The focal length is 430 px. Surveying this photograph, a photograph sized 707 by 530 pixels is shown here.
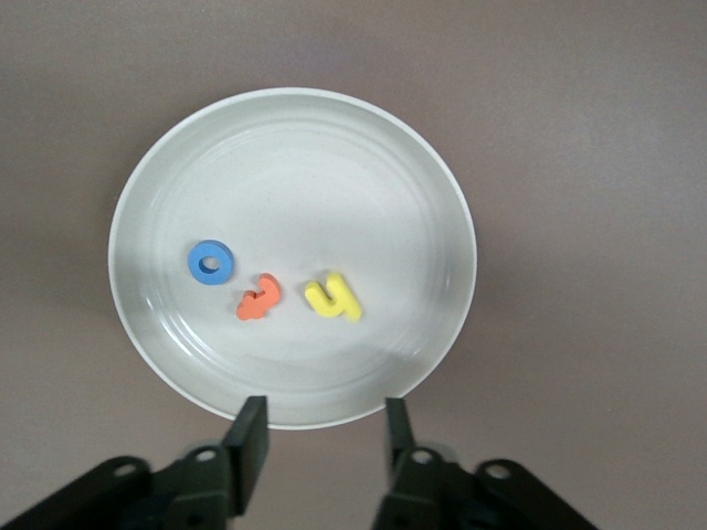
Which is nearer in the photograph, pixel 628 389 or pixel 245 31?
pixel 245 31

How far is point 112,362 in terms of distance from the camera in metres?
0.267

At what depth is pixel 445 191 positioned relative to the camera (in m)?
0.231

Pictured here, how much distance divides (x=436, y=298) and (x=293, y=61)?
0.155 meters

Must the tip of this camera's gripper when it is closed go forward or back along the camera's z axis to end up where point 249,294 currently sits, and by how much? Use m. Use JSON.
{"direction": "forward", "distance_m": 0.088}

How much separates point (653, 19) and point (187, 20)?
0.248 meters

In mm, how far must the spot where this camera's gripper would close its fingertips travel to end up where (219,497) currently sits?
72

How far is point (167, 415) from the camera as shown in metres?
0.284

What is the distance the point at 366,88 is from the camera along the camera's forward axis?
229mm

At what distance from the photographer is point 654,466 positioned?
34.6 cm

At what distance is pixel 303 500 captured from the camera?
319 millimetres

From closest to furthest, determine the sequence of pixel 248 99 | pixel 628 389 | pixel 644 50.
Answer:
pixel 248 99, pixel 644 50, pixel 628 389

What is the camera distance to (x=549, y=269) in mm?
277

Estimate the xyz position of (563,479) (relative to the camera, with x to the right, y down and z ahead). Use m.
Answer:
(0.167, 0.171, 0.340)

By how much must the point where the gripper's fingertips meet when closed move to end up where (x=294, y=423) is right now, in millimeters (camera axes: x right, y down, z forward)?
(-29, 40, 107)

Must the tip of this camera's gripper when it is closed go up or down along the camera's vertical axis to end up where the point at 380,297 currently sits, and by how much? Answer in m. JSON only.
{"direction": "up", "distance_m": 0.041}

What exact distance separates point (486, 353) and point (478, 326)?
23 mm

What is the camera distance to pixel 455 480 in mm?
112

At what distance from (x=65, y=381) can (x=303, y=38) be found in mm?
251

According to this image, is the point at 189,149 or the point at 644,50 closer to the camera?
the point at 189,149

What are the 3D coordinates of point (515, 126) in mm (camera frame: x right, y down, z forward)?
(91, -81, 244)

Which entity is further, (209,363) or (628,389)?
(628,389)

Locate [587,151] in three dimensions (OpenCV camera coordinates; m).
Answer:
(0.138, -0.069, 0.254)

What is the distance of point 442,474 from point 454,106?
194 mm

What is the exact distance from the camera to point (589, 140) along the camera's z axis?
251mm

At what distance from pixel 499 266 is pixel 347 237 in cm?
10.1

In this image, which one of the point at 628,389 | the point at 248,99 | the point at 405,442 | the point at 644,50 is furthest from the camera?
the point at 628,389
